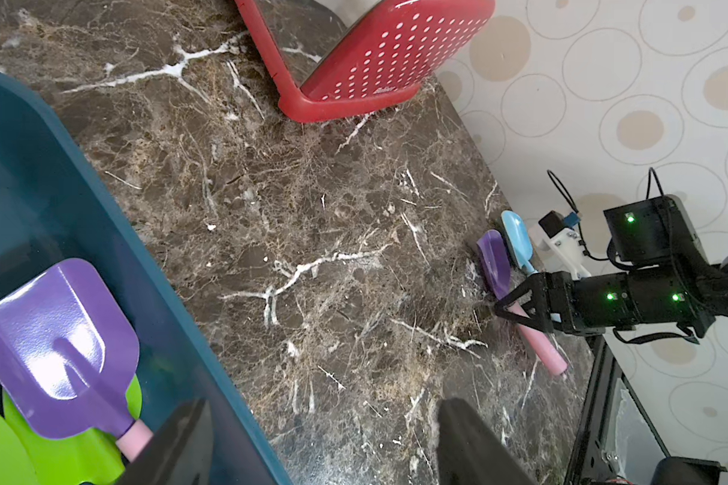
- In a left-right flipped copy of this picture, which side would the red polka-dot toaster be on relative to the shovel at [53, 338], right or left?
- Left
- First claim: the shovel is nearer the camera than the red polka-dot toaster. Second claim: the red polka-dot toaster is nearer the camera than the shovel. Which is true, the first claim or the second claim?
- The first claim
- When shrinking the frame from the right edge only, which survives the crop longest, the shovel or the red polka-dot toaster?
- The shovel
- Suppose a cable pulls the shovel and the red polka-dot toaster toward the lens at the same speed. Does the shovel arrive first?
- Yes
